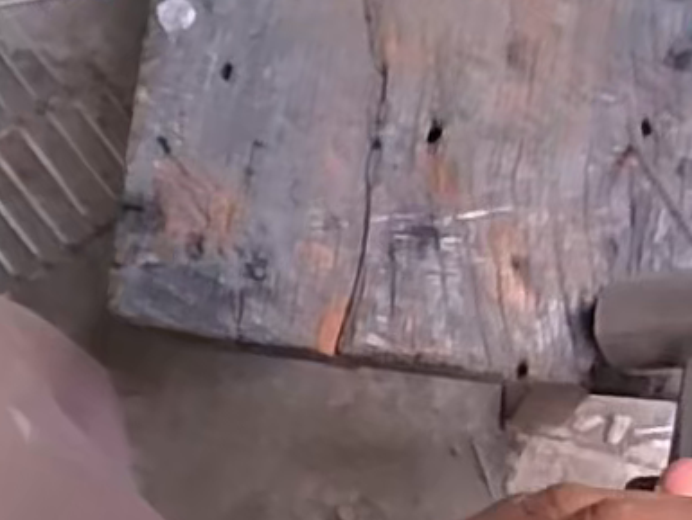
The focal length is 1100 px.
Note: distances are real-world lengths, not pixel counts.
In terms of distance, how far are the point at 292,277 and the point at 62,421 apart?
110 mm

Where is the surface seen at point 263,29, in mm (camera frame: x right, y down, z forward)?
(-36, -96, 472)

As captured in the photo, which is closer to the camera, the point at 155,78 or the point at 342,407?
the point at 155,78

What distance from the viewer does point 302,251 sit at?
0.44 metres

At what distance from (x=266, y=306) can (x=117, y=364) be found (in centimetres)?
38.2

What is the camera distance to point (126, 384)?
790mm

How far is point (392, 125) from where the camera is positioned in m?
0.47

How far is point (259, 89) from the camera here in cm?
46.4

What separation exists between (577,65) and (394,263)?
118mm

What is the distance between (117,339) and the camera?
79.4 cm

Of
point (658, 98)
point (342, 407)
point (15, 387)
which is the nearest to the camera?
point (15, 387)

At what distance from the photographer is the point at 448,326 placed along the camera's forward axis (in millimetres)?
440

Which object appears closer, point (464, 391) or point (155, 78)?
point (155, 78)

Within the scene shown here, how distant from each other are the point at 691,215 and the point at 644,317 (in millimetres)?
70

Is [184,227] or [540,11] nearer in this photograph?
[184,227]

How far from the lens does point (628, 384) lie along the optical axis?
1.478ft

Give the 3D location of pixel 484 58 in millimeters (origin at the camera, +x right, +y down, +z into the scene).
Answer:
(57, -83, 479)

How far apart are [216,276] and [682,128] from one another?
8.03 inches

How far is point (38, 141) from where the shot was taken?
27.08 inches

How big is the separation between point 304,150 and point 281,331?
76 millimetres

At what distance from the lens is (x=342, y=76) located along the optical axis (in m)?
0.47

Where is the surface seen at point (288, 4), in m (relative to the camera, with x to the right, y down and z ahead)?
(-0.025, -0.107, 0.476)

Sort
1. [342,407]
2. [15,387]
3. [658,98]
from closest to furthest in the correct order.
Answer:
[15,387]
[658,98]
[342,407]
